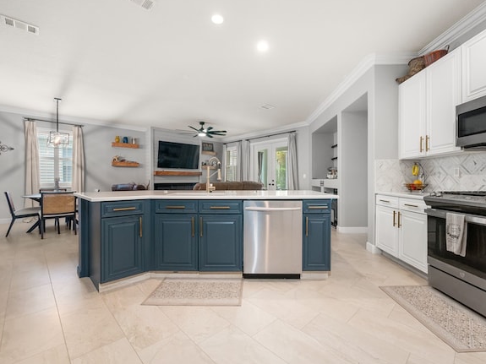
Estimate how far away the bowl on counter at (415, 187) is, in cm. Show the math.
Edge pixels: (404, 185), (426, 185)
True span ≈ 28.8 cm
Apparent span = 426 − 404 = 22 px
Focal length ≈ 230 px
Depth = focal length × true span ÷ apparent span = 230 × 28.8 ÷ 22 = 301.1 cm
